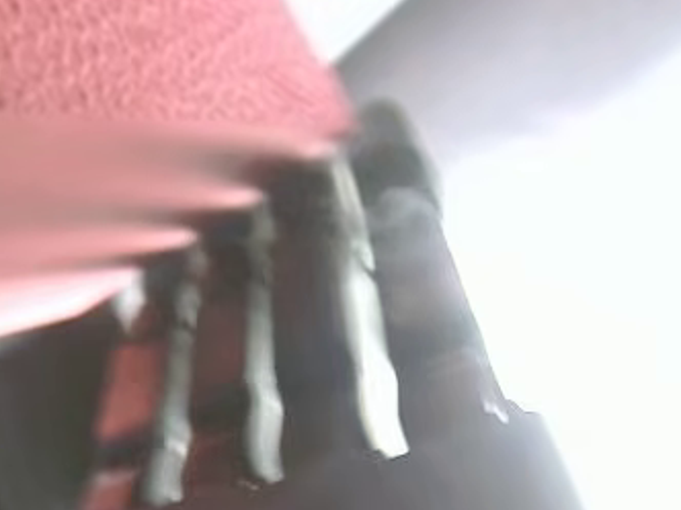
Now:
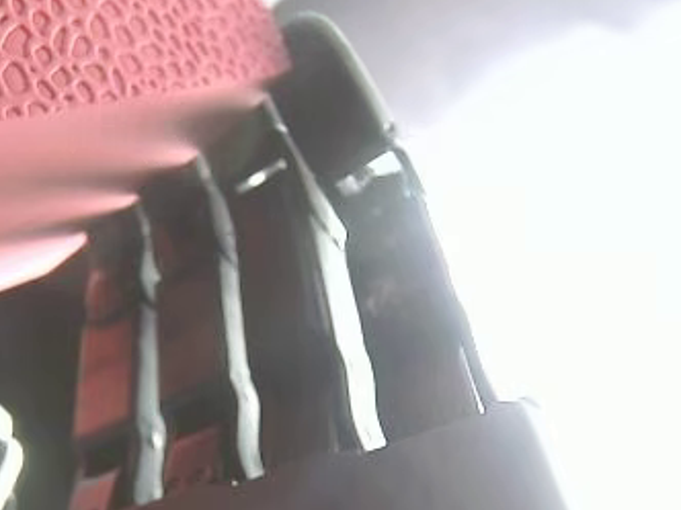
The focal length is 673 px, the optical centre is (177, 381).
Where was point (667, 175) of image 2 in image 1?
[622, 269]
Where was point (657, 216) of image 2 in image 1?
[617, 304]
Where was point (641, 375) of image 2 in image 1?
[618, 446]
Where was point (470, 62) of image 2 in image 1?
[447, 173]
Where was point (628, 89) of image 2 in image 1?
[581, 197]
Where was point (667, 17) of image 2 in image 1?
[607, 138]
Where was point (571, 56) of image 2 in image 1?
[530, 169]
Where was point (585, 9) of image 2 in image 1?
[538, 131]
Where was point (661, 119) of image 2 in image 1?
[612, 222]
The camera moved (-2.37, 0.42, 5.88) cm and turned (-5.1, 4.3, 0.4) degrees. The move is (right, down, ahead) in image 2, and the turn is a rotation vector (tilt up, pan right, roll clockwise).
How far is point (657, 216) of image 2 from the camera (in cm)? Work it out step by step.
In image 1: (617, 304)
Lens distortion: small
With the camera's turn undone = (617, 304) rotated by (5.1, -4.3, -0.4) degrees = (553, 245)
Shift in x = 553 − 657 = -104 px
Pixels from centre = 553 − 177 = 376 px
Depth = (focal length × move right − pixels from centre × move ahead) / shift = (673 × (-2.37) − 376 × 5.88) / (-104) = (-1595.01 − 2210.88) / (-104) = -3805.89 / (-104) = 36.6 cm
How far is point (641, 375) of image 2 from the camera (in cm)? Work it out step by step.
In image 1: (618, 446)
Lens distortion: small
With the camera's turn undone = (618, 446) rotated by (5.1, -4.3, -0.4) degrees = (548, 382)
Shift in x = 548 − 641 = -93 px
Pixels from centre = 548 − 177 = 371 px
Depth = (focal length × move right − pixels from centre × move ahead) / shift = (673 × (-2.37) − 371 × 5.88) / (-93) = (-1595.01 − 2181.48) / (-93) = -3776.49 / (-93) = 40.6 cm
